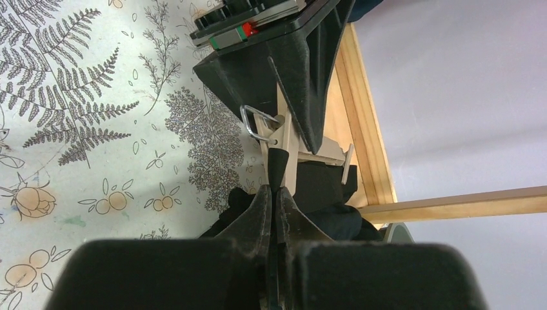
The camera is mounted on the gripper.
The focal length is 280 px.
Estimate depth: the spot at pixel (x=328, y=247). Around 0.033 meters.
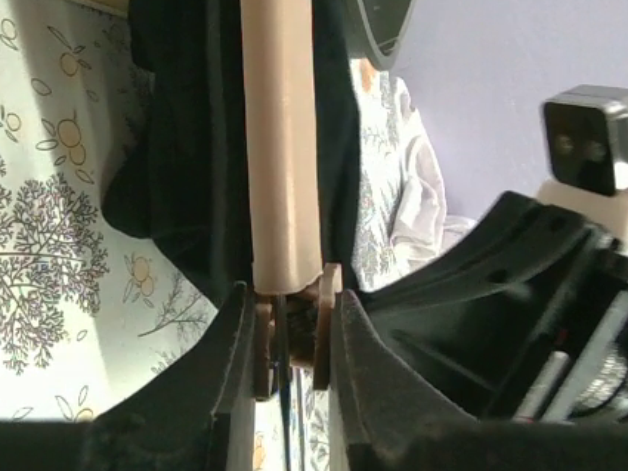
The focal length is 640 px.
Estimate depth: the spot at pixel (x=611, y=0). Around 0.694 meters.
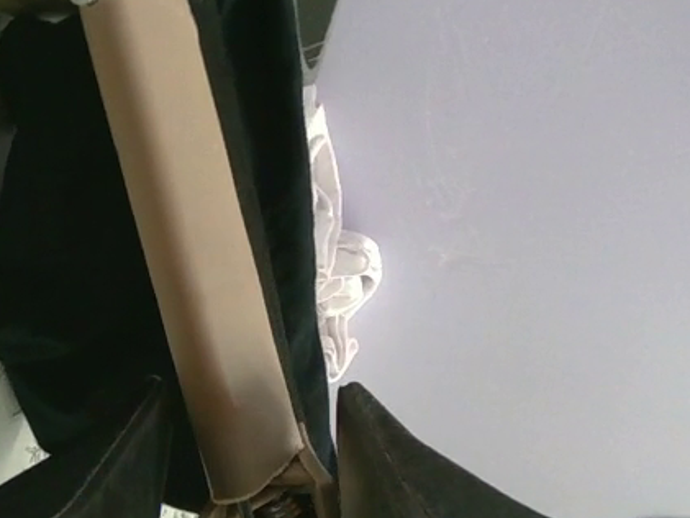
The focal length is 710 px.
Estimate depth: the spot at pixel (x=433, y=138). Around 0.778 meters.
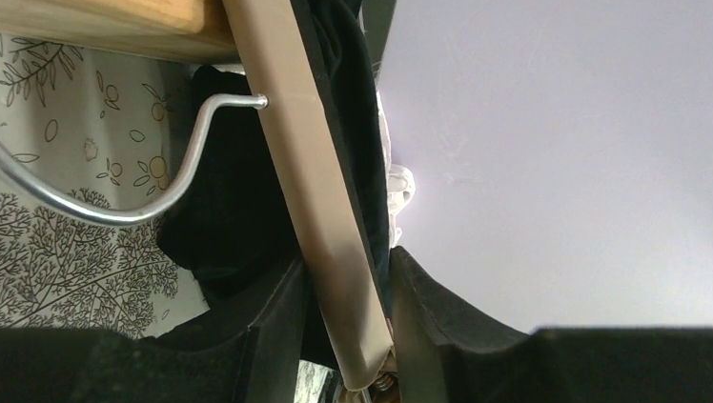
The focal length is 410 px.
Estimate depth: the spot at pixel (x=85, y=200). Around 0.141 meters.
